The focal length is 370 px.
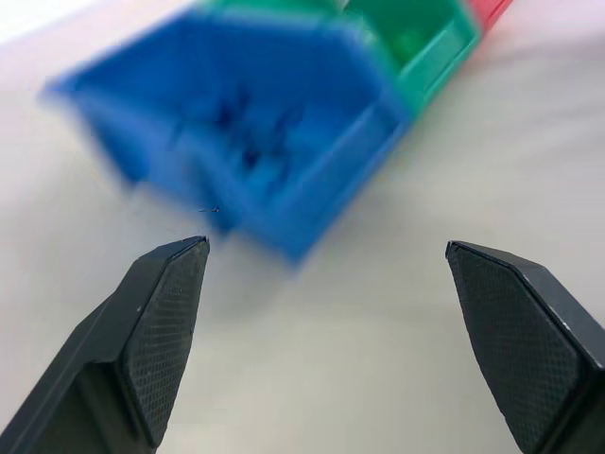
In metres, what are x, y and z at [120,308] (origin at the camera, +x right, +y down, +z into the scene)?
(-0.032, 0.014, 0.064)

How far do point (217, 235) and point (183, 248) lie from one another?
0.431 feet

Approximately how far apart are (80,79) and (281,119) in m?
0.129

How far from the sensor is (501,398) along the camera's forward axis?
75 millimetres

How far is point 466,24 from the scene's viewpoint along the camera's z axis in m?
0.270

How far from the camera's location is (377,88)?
218 mm

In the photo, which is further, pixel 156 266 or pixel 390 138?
pixel 390 138

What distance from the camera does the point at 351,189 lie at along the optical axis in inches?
7.82

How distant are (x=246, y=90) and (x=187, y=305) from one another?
9.12 inches

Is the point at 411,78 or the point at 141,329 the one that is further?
the point at 411,78

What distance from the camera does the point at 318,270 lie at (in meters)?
0.190

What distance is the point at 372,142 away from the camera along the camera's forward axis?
21.0cm

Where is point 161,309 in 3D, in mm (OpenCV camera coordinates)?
(-26, 15, 69)

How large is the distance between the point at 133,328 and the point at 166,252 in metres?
0.026

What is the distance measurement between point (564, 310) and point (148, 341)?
7.3 centimetres

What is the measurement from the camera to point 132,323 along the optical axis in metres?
0.062

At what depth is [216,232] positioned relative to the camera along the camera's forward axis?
216 millimetres

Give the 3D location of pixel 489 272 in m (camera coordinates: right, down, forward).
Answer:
(0.041, 0.010, 0.082)

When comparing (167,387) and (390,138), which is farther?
(390,138)

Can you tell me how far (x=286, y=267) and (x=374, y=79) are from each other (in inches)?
4.75

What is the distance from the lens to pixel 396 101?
0.723ft
